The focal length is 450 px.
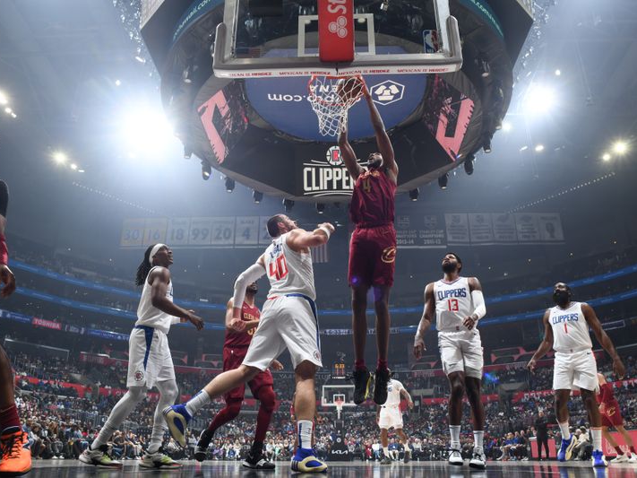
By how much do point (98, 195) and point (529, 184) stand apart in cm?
2925

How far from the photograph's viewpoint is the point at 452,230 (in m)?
28.2

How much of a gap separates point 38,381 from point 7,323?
753 centimetres

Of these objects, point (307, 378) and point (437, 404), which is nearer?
point (307, 378)

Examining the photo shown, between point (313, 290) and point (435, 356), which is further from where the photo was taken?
point (435, 356)

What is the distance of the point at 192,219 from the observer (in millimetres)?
30267

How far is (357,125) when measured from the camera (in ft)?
27.0

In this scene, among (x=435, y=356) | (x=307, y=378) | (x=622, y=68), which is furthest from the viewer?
(x=435, y=356)

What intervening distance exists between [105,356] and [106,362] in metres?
0.53

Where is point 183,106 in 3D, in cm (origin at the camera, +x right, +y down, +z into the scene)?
(-207, -203, 701)

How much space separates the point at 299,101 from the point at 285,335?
4.94 m

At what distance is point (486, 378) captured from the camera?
34.9 metres

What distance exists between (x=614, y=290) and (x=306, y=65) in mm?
35550

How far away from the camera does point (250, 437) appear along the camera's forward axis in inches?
1028

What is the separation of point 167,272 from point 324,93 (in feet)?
11.3

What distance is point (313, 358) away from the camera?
3958 mm

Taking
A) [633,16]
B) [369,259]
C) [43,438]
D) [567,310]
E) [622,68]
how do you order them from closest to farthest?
1. [369,259]
2. [567,310]
3. [43,438]
4. [633,16]
5. [622,68]

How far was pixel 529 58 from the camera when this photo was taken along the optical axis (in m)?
17.9

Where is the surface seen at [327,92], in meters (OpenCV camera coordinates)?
(0.14, -2.16, 6.71)

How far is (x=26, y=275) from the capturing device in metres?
31.5

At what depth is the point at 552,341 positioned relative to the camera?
23.3 ft

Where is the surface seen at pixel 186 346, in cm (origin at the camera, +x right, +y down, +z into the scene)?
(-1089, 891, 3796)

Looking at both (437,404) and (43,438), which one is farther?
(437,404)
